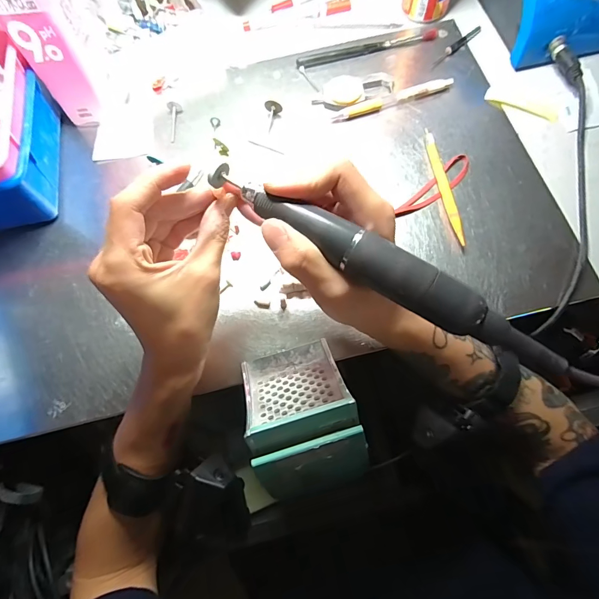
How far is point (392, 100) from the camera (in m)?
0.388
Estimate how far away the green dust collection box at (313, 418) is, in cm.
25.8
